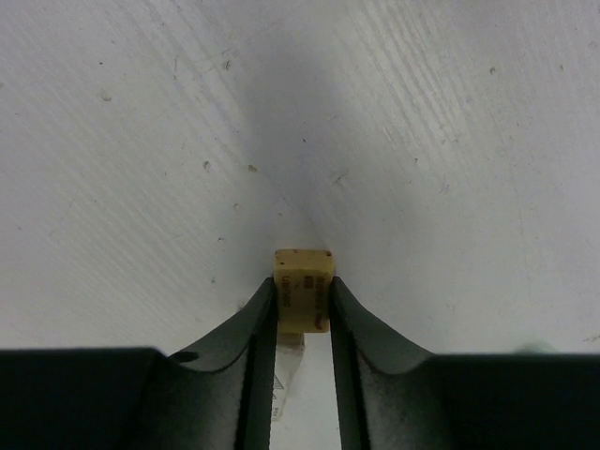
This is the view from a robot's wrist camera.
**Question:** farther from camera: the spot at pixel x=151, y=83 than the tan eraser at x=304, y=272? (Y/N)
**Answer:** N

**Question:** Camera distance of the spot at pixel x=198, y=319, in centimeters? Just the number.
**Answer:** 16.0

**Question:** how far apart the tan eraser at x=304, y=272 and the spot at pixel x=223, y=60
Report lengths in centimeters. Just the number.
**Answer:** 7.3

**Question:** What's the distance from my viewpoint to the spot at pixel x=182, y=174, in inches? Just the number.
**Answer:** 4.9

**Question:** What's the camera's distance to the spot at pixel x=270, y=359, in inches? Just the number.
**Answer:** 4.5

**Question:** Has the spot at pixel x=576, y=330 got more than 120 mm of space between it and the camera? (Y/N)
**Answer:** Y

